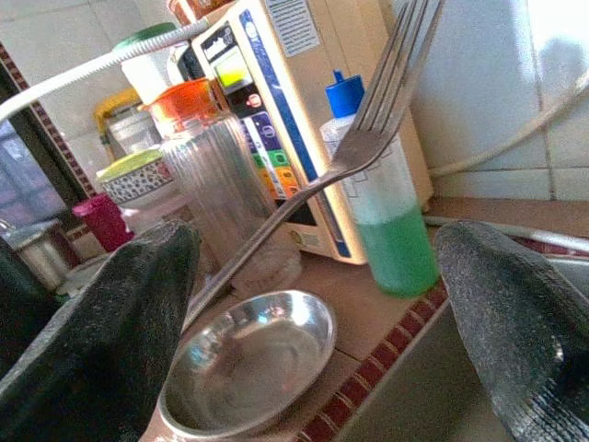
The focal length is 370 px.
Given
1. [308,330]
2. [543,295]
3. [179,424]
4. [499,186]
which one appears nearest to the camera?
[543,295]

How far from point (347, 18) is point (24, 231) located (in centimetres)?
61.6

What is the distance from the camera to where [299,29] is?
0.309 metres

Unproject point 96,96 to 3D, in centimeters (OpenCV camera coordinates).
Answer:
(-41.2, -25.7, 77.3)

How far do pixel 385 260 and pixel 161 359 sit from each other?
0.913 feet

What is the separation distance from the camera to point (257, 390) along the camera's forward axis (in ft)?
1.026

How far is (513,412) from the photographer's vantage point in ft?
0.226

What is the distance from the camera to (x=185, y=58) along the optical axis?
1.495 ft

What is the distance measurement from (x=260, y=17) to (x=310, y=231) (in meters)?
0.216

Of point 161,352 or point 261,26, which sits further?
point 261,26

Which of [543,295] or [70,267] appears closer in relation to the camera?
[543,295]

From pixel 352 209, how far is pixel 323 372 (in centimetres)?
13.7

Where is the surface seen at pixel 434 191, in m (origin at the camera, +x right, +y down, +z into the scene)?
(0.181, -0.035, 0.471)

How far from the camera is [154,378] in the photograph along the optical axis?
0.070m

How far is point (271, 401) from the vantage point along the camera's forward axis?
0.296 metres

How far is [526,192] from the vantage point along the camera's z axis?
0.390 m

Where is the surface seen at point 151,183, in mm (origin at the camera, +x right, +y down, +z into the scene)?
(-164, -40, 429)

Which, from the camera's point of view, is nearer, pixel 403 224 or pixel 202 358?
pixel 403 224

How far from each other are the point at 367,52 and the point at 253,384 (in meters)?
0.323

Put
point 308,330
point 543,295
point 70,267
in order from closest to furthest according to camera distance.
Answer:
point 543,295
point 308,330
point 70,267

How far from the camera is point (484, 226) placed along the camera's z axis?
90mm

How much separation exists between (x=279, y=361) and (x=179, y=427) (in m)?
0.096

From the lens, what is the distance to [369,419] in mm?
275
